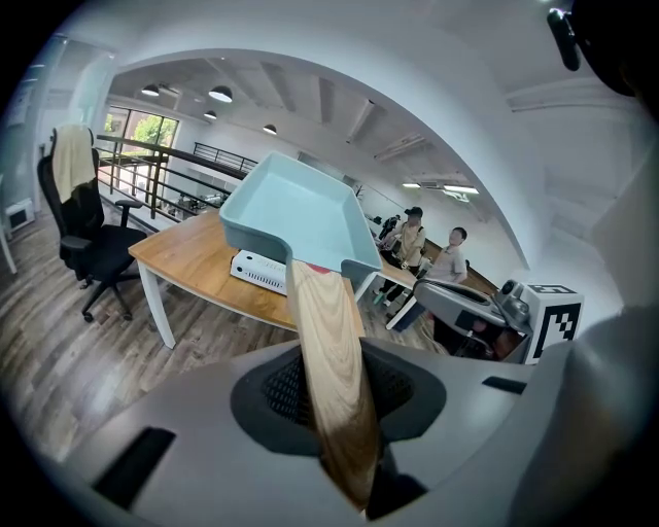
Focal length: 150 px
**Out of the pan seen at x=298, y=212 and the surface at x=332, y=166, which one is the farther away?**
the surface at x=332, y=166

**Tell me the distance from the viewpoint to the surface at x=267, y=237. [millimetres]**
approx. 124 millimeters

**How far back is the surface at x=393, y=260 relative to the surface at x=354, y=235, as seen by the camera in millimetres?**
approx. 1671 millimeters

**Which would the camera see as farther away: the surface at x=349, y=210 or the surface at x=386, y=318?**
the surface at x=386, y=318

